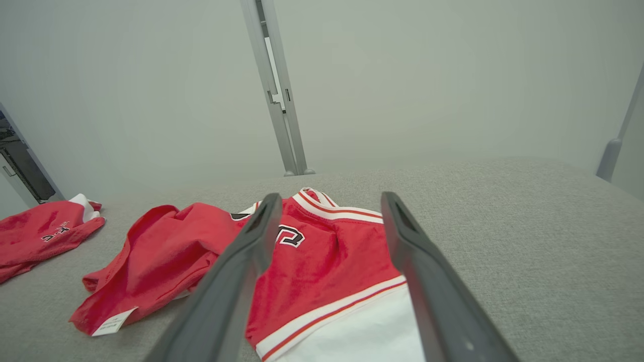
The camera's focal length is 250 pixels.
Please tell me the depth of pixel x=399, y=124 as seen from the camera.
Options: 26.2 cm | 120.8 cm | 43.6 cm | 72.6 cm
72.6 cm
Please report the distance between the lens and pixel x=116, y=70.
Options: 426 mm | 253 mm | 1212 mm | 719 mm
719 mm
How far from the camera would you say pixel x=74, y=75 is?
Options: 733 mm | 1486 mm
733 mm
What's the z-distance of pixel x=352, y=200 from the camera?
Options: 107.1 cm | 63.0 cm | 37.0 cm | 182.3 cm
37.0 cm
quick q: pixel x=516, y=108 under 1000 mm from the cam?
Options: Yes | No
Yes
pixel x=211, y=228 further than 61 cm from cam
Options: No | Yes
No
